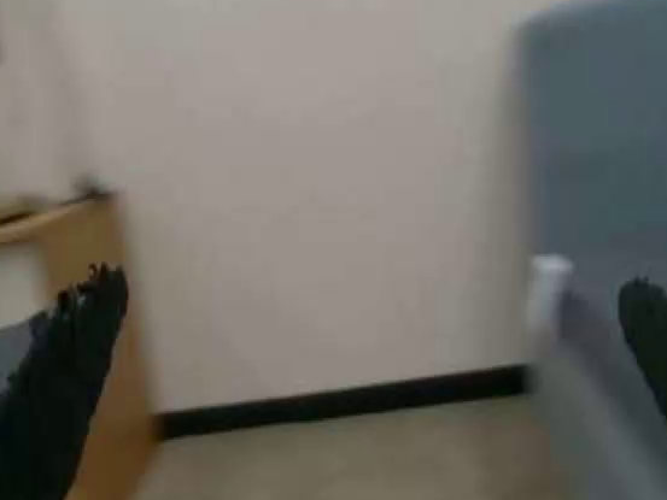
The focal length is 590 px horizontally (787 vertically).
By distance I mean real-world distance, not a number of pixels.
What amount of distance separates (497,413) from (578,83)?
1.684 feet

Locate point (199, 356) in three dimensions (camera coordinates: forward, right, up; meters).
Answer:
(1.308, -0.302, -0.180)

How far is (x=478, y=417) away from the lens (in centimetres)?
122.0

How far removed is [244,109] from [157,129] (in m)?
0.19

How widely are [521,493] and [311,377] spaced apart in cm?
49.1

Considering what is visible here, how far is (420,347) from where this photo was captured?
4.178ft

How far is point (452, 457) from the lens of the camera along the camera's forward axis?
3.655 feet

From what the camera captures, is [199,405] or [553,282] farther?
[199,405]

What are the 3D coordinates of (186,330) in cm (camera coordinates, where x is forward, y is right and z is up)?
(130.1, -33.0, -13.7)

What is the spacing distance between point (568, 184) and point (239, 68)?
0.66m

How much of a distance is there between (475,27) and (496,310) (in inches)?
17.19

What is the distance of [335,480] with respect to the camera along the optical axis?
1.10 metres

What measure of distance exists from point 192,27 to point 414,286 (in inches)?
24.13

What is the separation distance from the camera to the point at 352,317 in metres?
1.27

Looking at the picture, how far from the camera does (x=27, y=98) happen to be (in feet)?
4.14

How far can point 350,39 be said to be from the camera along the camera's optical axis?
46.98 inches

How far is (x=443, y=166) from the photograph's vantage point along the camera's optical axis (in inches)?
47.89

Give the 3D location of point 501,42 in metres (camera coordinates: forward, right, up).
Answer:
(1.173, 0.328, 0.304)

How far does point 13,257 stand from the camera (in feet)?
3.07

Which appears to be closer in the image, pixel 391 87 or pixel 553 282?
pixel 553 282
